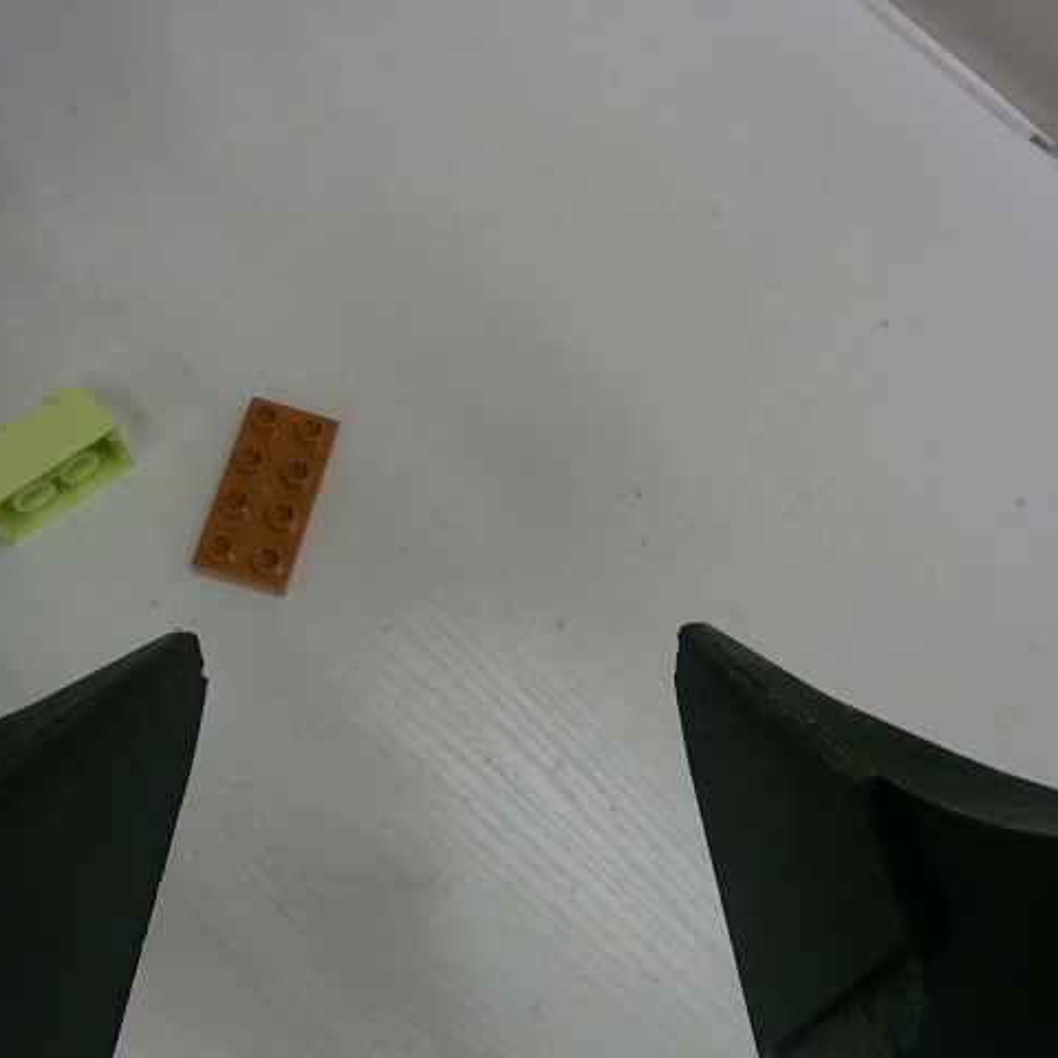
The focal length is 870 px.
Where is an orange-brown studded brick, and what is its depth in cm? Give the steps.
Position in the image: (267, 494)
Endpoints: (237, 581), (294, 407)
Size in pixels = √((294 − 237)² + (581 − 407)²) = 183 px
Physical size ≈ 6.4 cm
Distance = focal length × physical size / size in pixels = 870 × 6.4 / 183 = 30.4 cm
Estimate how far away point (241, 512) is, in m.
0.285
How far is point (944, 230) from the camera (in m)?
0.392
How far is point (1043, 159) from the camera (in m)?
0.417
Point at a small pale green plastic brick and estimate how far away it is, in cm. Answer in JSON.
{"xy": [56, 452], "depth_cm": 26.2}
